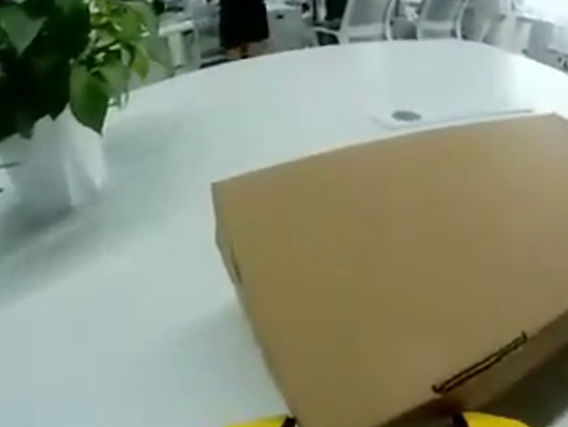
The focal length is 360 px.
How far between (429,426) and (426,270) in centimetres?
5.8

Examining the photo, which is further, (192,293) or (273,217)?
(192,293)

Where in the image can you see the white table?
(41, 365)

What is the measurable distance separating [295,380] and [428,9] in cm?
329.9

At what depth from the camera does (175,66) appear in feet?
9.749

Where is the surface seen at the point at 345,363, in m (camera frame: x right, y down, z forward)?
(0.017, 0.045, 0.100)

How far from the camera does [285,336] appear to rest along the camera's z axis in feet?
0.370

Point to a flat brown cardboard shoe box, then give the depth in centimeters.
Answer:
(448,255), 12.8 centimeters

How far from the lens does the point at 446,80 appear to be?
61.4 cm

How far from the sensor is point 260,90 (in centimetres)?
64.5

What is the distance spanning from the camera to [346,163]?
18.9 cm

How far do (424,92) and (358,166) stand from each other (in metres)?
0.459

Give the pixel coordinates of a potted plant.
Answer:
(41, 77)

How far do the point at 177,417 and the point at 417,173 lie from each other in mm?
196

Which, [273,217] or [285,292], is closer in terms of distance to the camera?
[285,292]

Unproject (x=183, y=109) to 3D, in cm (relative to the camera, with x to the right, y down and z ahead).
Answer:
(-19.2, -19.3, 63.1)

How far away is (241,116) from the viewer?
0.545 meters

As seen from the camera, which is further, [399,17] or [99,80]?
[399,17]

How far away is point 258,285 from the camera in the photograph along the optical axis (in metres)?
0.132

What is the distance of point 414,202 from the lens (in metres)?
0.155
